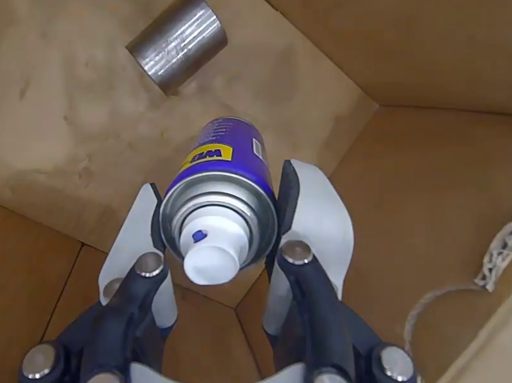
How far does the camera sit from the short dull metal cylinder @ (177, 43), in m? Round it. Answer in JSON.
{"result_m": 0.18}
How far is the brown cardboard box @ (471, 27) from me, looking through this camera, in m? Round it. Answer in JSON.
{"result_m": 0.12}
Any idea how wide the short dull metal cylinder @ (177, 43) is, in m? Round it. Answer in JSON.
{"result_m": 0.06}
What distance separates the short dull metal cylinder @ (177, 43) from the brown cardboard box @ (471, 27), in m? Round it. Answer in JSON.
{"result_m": 0.15}
